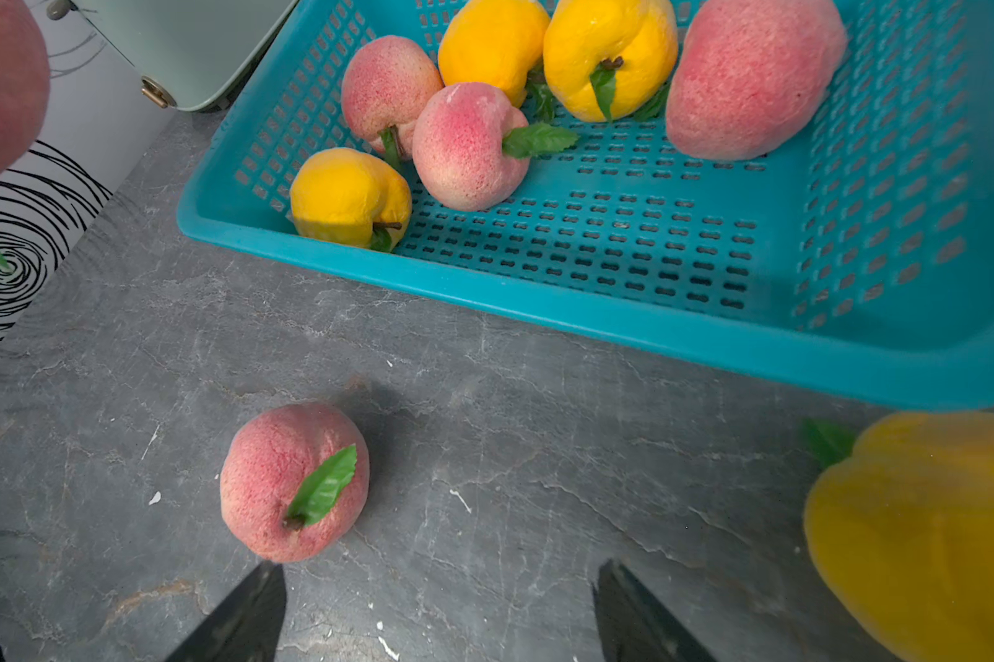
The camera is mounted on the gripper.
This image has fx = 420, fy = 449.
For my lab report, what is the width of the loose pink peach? 7.1 cm
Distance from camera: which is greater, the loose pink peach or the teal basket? The loose pink peach
